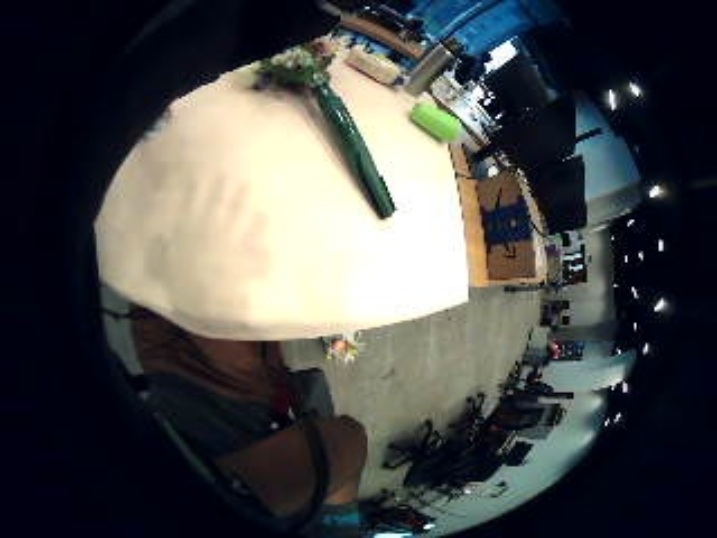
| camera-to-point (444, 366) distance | 137.9 centimetres |
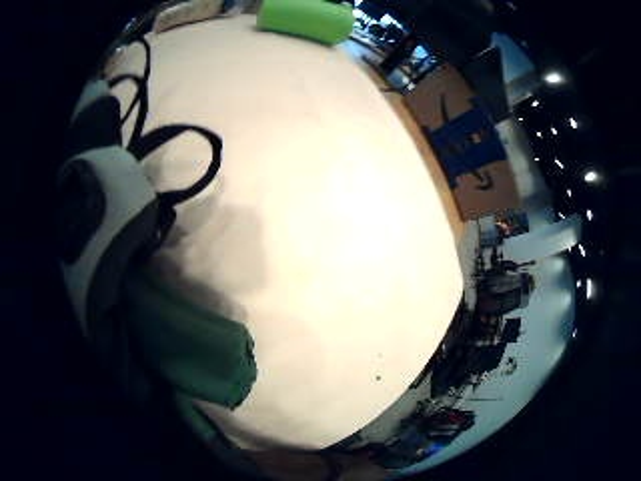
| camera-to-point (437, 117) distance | 25.9 centimetres |
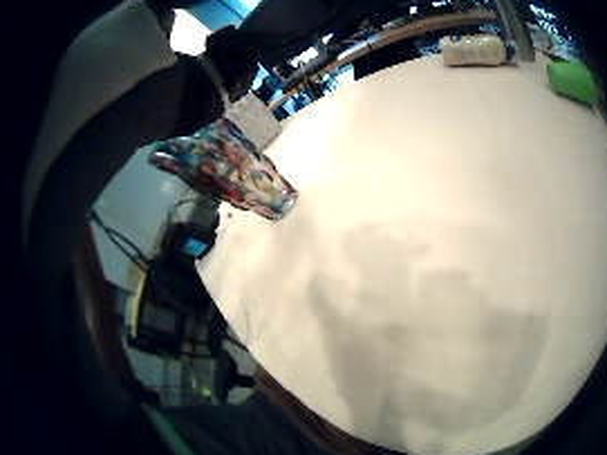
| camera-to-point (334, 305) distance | 18.8 centimetres |
